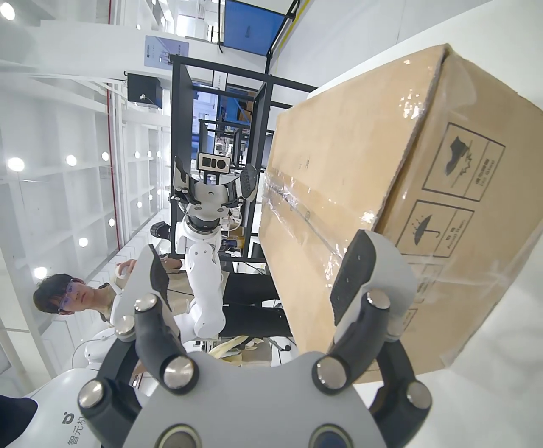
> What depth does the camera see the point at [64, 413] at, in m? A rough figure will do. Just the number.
0.33
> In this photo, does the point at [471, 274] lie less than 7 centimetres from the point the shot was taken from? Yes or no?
no
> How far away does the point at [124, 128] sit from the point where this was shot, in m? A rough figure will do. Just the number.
4.69
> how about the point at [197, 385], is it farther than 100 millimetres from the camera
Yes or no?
no
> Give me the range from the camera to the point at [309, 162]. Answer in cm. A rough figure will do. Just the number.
21
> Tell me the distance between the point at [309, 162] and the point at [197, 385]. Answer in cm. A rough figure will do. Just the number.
20
